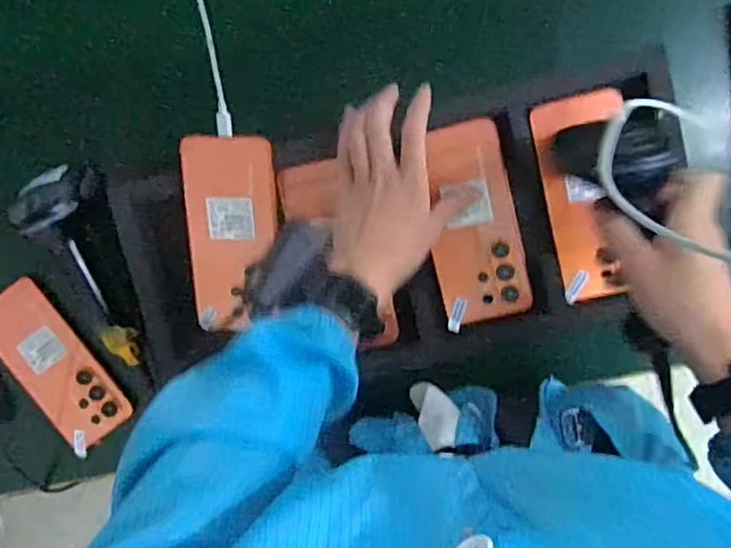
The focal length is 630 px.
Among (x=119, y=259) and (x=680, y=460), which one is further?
(x=119, y=259)

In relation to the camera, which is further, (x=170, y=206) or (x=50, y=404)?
(x=50, y=404)

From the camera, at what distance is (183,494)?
0.33m

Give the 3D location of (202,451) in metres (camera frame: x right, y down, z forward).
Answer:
(-0.092, 0.100, 0.356)

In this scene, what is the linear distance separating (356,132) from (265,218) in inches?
4.23

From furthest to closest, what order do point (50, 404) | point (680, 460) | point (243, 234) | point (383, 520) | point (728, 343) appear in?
point (50, 404), point (243, 234), point (680, 460), point (728, 343), point (383, 520)

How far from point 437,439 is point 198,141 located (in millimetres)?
302

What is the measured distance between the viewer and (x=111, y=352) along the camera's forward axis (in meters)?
0.60

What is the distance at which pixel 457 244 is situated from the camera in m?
0.54

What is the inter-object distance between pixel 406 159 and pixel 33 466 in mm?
507

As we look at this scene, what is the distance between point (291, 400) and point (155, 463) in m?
0.08

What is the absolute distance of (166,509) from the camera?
1.054 ft

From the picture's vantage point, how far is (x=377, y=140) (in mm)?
484

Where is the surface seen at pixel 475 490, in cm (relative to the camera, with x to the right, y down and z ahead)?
(5.8, 11.4, 33.0)

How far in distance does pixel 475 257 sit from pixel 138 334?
12.33 inches

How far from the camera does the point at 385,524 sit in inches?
12.19

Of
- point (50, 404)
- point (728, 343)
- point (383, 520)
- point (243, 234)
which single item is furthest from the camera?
point (50, 404)

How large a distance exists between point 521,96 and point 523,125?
2.3 centimetres

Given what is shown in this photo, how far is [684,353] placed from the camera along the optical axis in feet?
1.28

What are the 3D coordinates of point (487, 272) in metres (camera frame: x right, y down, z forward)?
(0.106, -0.001, 0.545)

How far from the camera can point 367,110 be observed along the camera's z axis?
49.2 cm

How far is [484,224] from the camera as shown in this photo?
540mm

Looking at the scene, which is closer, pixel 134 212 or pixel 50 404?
pixel 134 212
